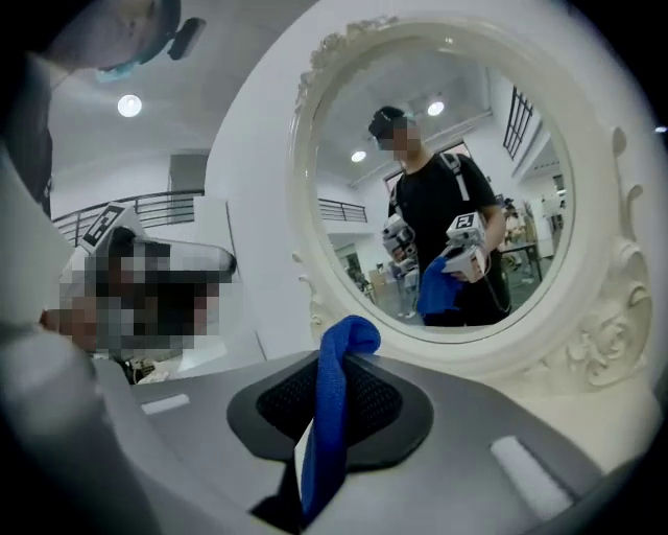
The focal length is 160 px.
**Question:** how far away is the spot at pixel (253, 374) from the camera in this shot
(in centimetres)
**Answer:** roughly 6.4 centimetres

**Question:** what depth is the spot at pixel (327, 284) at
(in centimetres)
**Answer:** roughly 33.4 centimetres

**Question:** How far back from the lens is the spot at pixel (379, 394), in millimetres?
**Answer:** roughly 64 millimetres

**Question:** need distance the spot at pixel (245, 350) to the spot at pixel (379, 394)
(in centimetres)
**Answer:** roughly 127.0 centimetres

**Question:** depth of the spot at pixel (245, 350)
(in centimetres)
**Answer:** roughly 100.8 centimetres

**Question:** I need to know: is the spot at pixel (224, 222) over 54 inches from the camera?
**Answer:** no

